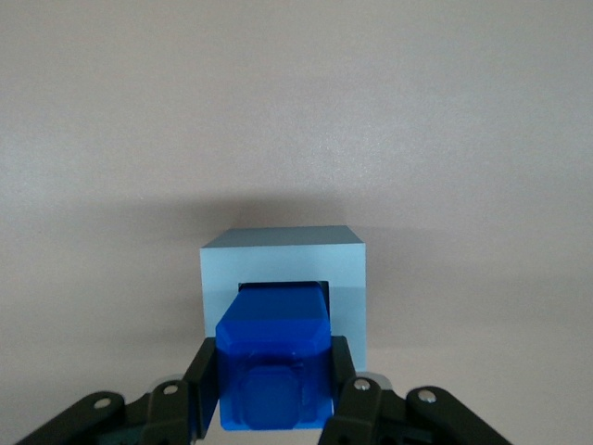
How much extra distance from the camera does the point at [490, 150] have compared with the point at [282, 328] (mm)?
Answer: Roughly 120 mm
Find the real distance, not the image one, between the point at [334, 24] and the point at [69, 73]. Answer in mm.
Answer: Roughly 194 mm
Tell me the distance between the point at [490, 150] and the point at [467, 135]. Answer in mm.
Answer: Roughly 21 mm
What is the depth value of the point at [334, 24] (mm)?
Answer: Roughly 254 mm
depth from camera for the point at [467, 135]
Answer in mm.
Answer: Roughly 263 mm
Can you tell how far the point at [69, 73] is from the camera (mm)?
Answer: Roughly 257 mm
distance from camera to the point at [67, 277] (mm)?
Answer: Roughly 275 mm
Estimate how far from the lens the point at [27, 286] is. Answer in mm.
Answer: Roughly 276 mm
